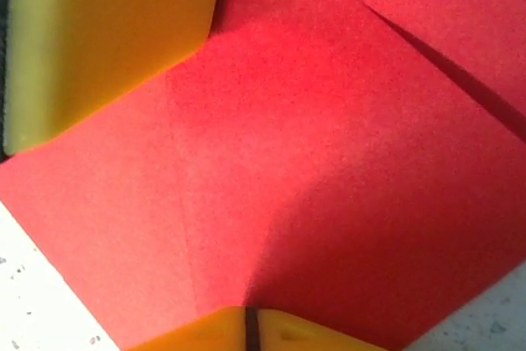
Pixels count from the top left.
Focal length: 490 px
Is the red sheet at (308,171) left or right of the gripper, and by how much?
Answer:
0.009 meters to the right
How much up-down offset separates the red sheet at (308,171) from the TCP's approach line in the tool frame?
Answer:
0.033 meters up
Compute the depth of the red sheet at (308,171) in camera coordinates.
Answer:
approx. 0.081 meters
